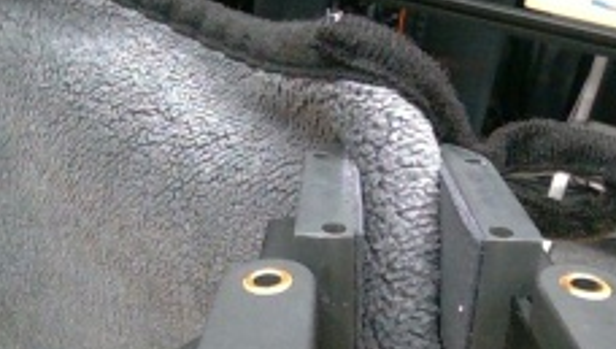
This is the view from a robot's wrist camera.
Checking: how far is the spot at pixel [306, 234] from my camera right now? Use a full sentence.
In this image, the depth of the spot at pixel [306, 234] is roughly 7.4 cm.
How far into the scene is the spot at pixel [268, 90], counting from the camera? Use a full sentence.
Judging by eye, the spot at pixel [268, 90] is 10.9 cm from the camera.
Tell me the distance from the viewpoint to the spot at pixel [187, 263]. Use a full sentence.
The spot at pixel [187, 263] has a depth from the camera of 11.5 cm.
